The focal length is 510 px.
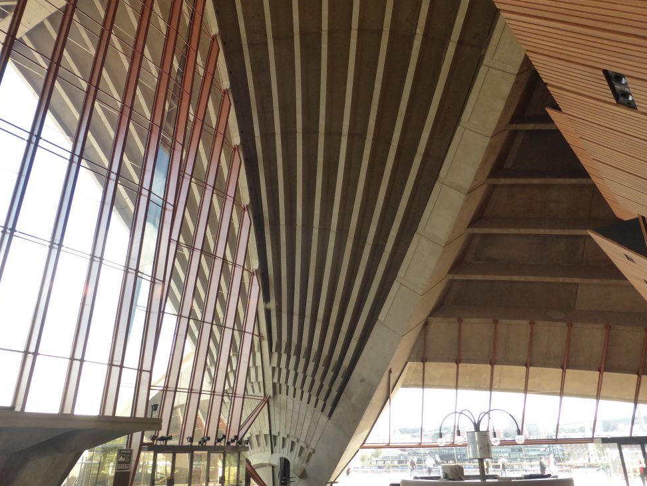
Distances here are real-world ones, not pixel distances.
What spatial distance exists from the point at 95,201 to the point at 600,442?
19517 millimetres

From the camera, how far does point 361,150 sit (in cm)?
1659

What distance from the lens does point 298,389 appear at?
1942cm

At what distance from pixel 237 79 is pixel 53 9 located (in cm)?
632

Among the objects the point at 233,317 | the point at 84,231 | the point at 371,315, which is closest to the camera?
the point at 84,231

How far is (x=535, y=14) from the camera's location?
5355mm

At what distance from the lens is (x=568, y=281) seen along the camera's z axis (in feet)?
59.9

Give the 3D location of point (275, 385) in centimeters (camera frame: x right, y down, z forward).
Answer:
(-192, 571, 2042)

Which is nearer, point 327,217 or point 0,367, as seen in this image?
point 0,367

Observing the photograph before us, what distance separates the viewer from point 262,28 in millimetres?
16385

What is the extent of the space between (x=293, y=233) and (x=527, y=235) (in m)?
8.93

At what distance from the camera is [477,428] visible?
29.7ft

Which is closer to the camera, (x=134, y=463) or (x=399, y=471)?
(x=134, y=463)

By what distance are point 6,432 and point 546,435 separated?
803 inches

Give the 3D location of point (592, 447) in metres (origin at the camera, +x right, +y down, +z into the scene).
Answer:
(10.57, 8.00, 19.89)

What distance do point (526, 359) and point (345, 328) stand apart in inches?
338

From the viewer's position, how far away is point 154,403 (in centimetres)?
1761

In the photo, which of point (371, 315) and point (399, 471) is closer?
point (371, 315)

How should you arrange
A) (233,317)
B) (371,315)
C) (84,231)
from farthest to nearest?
(233,317) > (371,315) > (84,231)

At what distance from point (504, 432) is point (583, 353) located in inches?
199

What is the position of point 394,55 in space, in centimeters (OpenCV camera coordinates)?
(209, -554, 1498)

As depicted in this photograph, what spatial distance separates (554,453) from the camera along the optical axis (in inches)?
819

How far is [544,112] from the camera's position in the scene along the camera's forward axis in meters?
16.0
